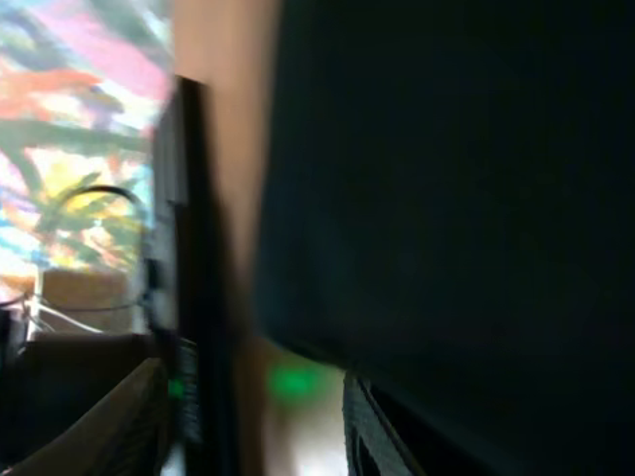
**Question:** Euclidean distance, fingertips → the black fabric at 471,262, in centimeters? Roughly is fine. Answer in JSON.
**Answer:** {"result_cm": 6}

